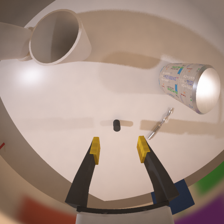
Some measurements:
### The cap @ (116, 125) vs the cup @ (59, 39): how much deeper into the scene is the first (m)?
0.09 m

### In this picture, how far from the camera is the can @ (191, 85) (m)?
0.09 m

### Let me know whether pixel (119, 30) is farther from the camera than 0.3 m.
No

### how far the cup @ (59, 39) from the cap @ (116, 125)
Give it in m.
0.20 m

